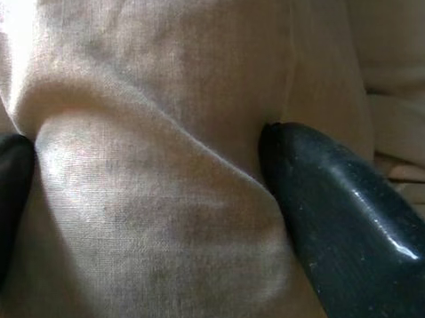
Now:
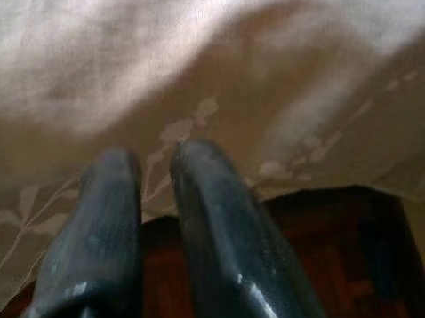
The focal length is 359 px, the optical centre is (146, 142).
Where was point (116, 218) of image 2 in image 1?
on the gripper
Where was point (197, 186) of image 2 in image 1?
on the gripper
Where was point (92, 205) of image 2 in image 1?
on the gripper
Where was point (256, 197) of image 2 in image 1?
on the gripper
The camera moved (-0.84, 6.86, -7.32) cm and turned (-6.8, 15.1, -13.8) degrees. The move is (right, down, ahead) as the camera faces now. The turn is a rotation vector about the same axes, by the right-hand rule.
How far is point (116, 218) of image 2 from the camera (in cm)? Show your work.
Same point in image 1: it moves with the camera, so can't triangulate
Estimated depth ≈ 6.3 cm
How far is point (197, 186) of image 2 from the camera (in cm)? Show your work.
Same point in image 1: it moves with the camera, so can't triangulate
Estimated depth ≈ 7.4 cm
